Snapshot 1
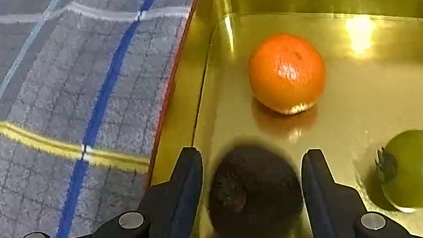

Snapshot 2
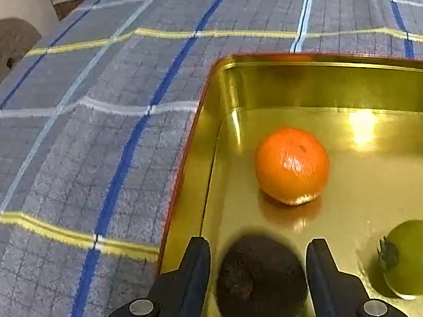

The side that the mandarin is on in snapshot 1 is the right.
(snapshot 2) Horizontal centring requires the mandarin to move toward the left.
